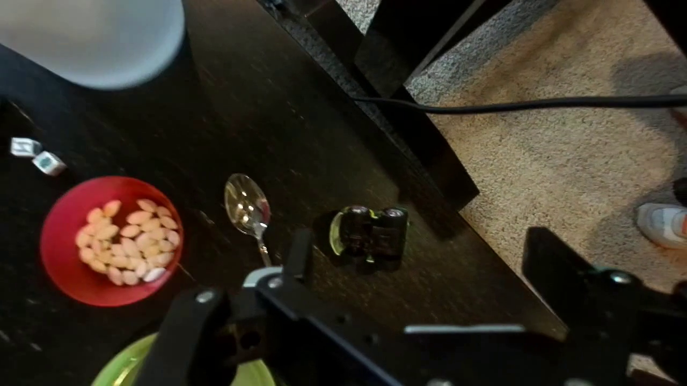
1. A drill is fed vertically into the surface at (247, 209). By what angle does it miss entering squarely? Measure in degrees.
10°
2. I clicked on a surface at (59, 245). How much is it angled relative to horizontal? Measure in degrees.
71°
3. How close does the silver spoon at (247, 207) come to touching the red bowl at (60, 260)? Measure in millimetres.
45 mm
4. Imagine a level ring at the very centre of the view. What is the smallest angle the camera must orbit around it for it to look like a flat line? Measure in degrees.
79°
